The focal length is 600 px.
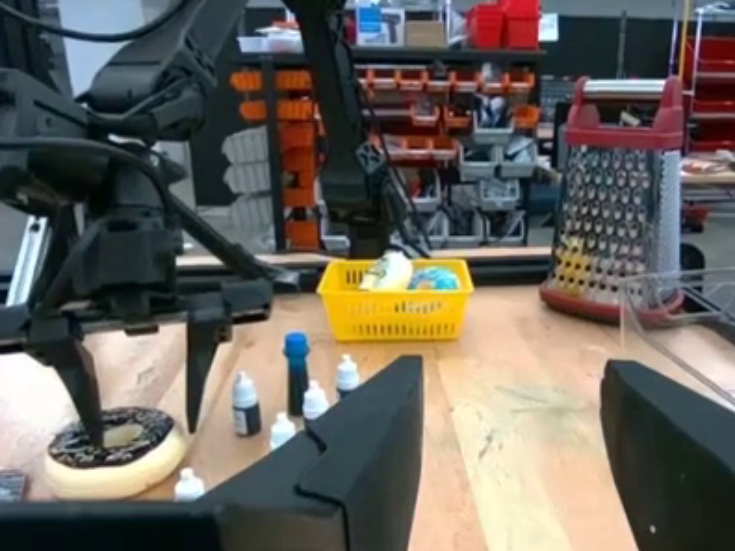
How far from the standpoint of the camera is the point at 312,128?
2.558 metres

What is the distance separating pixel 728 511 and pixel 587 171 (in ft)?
1.981

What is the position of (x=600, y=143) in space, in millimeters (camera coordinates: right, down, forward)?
(243, -138, 598)

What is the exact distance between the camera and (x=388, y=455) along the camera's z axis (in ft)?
0.248

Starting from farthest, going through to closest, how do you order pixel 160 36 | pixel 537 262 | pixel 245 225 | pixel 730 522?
pixel 245 225 > pixel 537 262 > pixel 160 36 > pixel 730 522

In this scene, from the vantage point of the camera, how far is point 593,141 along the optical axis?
1.976 ft

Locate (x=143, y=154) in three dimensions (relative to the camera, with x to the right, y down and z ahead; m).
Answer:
(-0.152, -0.083, 0.437)

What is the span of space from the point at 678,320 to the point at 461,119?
1.730 m

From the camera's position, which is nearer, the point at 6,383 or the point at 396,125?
the point at 6,383

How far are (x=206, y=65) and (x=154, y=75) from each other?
5.3 centimetres

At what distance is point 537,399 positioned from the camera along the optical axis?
481 millimetres

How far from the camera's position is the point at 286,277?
77.0 centimetres

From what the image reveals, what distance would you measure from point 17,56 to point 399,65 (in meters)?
1.680

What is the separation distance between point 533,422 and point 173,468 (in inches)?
10.13

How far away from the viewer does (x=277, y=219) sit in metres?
2.701

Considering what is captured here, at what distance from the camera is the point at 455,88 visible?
2172 mm

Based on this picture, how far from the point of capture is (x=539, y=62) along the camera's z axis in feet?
7.076

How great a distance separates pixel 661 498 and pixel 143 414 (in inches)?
16.33

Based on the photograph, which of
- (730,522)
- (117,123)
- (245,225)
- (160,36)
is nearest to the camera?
(730,522)

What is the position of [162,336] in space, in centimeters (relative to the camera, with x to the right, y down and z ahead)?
(-20.8, 6.3, 65.0)

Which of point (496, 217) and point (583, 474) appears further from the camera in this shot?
point (496, 217)

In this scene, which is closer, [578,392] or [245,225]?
[578,392]

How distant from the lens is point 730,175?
85.82 inches
